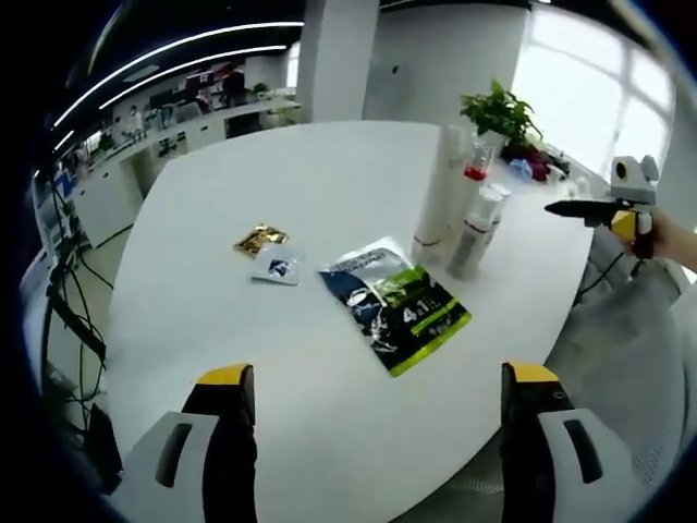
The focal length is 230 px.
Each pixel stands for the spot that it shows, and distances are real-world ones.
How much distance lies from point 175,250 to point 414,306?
369 millimetres

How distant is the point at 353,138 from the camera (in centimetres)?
73.1

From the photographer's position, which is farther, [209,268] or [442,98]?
[442,98]

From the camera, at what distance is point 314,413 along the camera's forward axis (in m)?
0.16

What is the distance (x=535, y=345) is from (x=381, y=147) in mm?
687

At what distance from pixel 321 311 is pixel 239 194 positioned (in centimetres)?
32.9

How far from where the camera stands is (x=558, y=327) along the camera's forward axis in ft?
0.81

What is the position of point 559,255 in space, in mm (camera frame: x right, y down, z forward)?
(410, -29, 378)

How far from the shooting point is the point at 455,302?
0.26 metres

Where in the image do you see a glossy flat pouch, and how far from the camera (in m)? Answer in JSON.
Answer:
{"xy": [394, 302], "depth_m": 0.250}

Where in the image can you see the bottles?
[463,207]

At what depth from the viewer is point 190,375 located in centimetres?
15.8

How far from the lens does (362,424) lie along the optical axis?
0.16 meters

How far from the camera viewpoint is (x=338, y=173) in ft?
1.59

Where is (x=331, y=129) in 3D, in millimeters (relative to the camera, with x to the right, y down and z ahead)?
(-167, -593, 839)

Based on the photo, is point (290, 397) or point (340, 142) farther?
point (340, 142)

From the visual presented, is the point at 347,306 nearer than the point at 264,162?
Yes

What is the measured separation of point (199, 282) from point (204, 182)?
36.1cm

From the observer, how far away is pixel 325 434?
0.15m
